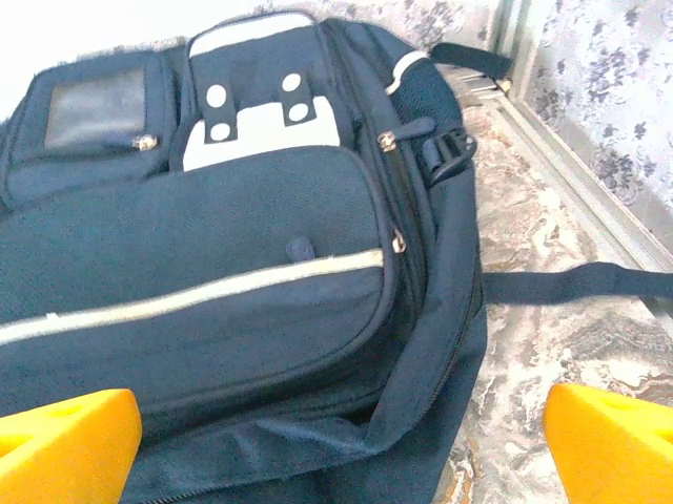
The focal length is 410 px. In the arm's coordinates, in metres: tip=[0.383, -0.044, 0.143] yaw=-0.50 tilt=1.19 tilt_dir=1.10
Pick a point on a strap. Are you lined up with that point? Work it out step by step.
Strap: at (594, 278)
Spot straight below the gripper: (361, 485)
Error right in the image ~ 0.145 m
Error up in the image ~ 0.116 m
Image right, in the arm's axes = (cos(yaw), sin(yaw)) = (cos(-0.50), sin(-0.50)) = (0.878, -0.479)
Image up, in the arm's axes = (-sin(yaw), cos(yaw)) = (0.479, 0.878)
Move = error right * image right + error up * image up = 0.145 * (0.878, -0.479) + 0.116 * (0.479, 0.878) = (0.183, 0.032) m
Goal = tip + move = (0.383, -0.044) + (0.183, 0.032) = (0.566, -0.012) m
Distance to move = sqrt(0.183**2 + 0.032**2) = 0.186 m
Lined up (within 0.02 m)? 0.186 >= 0.02, so no
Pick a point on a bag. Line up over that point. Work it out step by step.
Bag: at (281, 288)
Spot straight below the gripper: (361, 485)
Error right in the image ~ -0.034 m
Error up in the image ~ 0.086 m
Image right, in the arm's axes = (cos(yaw), sin(yaw)) = (cos(-0.50), sin(-0.50)) = (0.878, -0.479)
Image up, in the arm's axes = (-sin(yaw), cos(yaw)) = (0.479, 0.878)
Move = error right * image right + error up * image up = -0.034 * (0.878, -0.479) + 0.086 * (0.479, 0.878) = (0.011, 0.092) m
Goal = tip + move = (0.383, -0.044) + (0.011, 0.092) = (0.394, 0.048) m
Distance to move = sqrt(0.011**2 + 0.092**2) = 0.093 m
Lined up already (within 0.02 m)? 0.093 >= 0.02, so no
